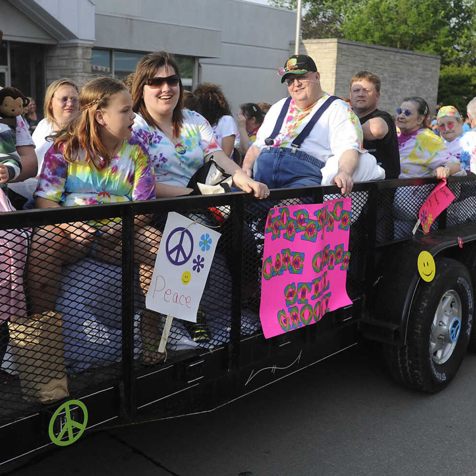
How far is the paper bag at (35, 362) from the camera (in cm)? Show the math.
Opposite edges: (34, 314), (45, 403)
Physical size ≈ 32.6 cm
Size in pixels = sqrt((45 - 34)^2 + (403 - 314)^2) = 90 px
Focal length ≈ 630 px
Depth = focal length * physical size / size in pixels = 630 * 32.6 / 90 = 228.2 cm
